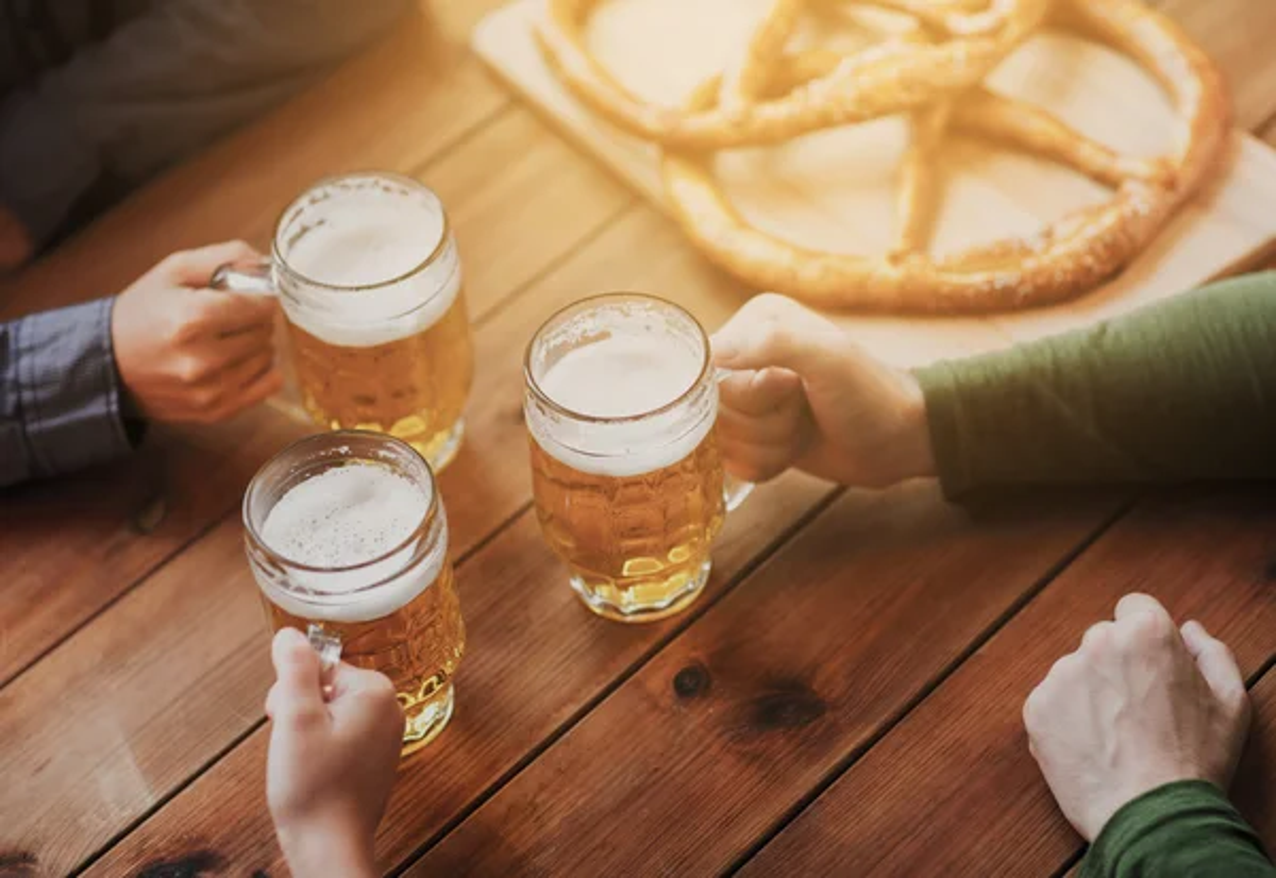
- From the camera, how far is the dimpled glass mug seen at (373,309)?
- Approx. 112.0 centimeters
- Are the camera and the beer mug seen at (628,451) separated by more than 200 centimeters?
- No
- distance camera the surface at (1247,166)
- Approx. 130.0 centimeters
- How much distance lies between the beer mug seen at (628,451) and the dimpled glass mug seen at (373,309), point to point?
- Approx. 15.4 centimeters
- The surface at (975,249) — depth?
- Approx. 126.0 centimeters
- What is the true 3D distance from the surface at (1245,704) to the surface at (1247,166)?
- Approx. 35.7 centimeters
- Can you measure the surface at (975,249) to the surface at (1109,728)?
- Approx. 30.4 centimeters
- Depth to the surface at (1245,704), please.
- Approx. 106.4 centimeters
